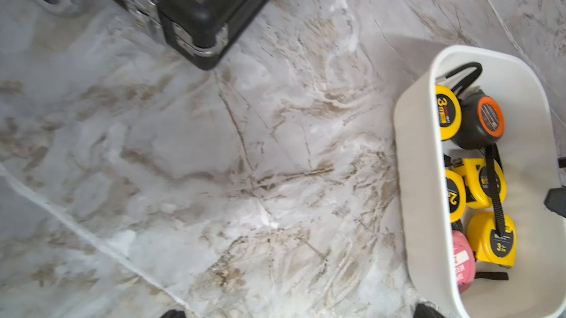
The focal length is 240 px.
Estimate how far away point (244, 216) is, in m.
0.208
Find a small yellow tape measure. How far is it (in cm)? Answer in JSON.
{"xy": [446, 99], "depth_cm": 24.1}
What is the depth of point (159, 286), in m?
0.184
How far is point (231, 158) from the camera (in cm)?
21.0
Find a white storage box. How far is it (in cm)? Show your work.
Location: (502, 308)
Edge pixels: (401, 202), (558, 178)
Size in pixels = sqrt((558 - 401)**2 + (202 - 178)**2) = 159 px
Actual size ~ 16.8 cm
Depth = focal length * actual size / size in pixels = 240 * 16.8 / 159 = 25.4 cm
